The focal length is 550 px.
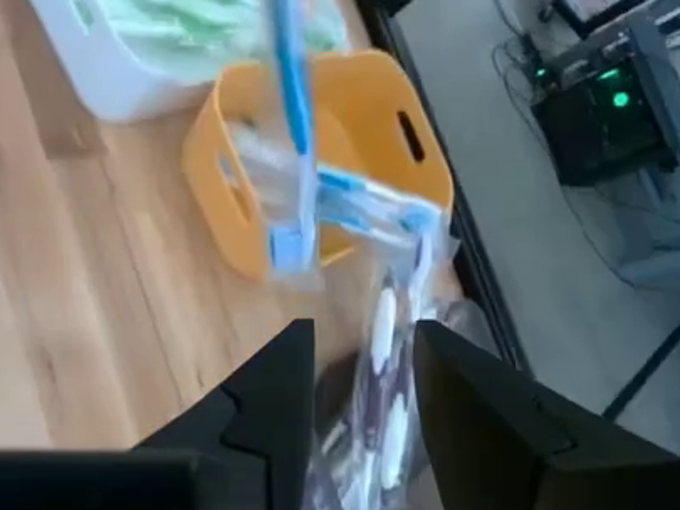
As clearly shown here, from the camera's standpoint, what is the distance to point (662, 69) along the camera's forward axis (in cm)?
267.1

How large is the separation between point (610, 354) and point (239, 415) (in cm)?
298.8

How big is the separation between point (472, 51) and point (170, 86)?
2.626 m

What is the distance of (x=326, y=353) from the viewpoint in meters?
0.428

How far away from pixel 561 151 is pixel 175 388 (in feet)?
9.552

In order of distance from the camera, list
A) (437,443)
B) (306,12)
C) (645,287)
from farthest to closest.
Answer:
(645,287), (306,12), (437,443)

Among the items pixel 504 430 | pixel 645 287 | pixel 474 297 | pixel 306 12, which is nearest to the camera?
pixel 504 430

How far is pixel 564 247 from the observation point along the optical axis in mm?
2710

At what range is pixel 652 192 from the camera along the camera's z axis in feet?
10.286

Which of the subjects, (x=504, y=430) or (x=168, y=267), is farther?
(x=168, y=267)

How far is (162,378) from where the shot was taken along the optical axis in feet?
1.103

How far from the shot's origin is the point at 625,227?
318.1cm

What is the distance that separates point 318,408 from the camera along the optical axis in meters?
0.406

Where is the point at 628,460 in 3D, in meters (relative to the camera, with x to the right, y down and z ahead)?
(0.030, 0.021, 0.058)

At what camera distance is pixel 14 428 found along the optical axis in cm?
27.7

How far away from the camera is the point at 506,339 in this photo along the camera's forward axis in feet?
1.847

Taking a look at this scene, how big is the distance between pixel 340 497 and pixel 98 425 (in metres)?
0.151

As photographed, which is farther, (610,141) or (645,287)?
(645,287)

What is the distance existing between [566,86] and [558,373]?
150.6 centimetres

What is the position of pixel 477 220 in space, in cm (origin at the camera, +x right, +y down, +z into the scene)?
(56.6, -14.3, 227.5)

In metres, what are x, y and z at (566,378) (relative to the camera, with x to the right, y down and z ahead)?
(0.968, 0.528, 2.375)

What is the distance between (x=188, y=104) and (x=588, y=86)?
112.91 inches

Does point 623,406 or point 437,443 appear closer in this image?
point 437,443
